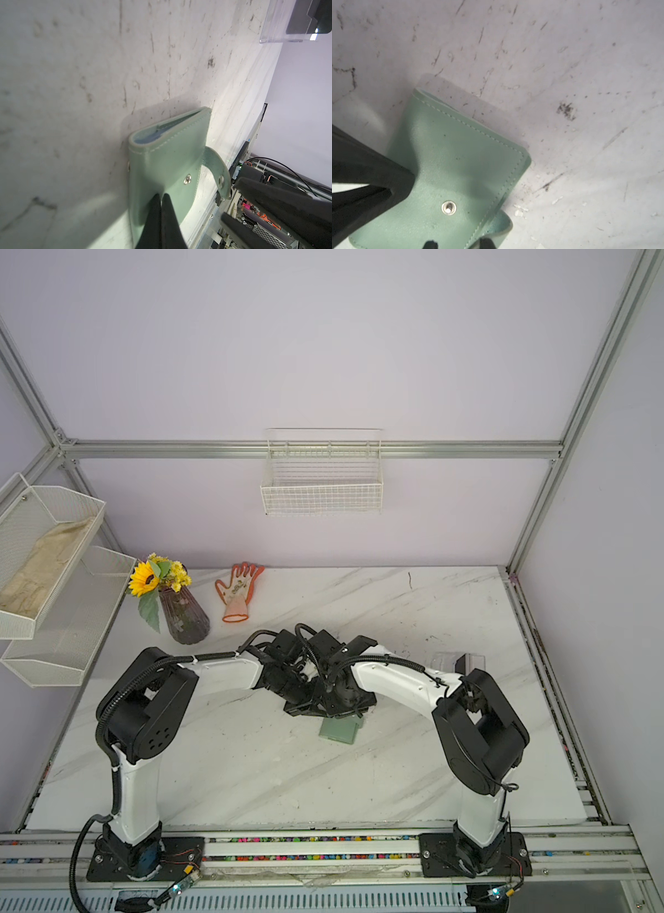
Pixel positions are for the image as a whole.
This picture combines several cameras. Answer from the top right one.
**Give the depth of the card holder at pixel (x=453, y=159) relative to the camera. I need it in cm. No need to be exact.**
approximately 12 cm

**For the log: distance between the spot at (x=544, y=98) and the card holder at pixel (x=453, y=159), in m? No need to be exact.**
approximately 0.06 m

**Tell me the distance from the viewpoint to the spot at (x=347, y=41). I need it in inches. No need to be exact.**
approximately 4 in

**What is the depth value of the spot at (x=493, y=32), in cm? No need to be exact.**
approximately 12 cm

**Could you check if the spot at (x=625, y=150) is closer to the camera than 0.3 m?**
yep

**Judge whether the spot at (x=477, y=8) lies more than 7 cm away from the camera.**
yep

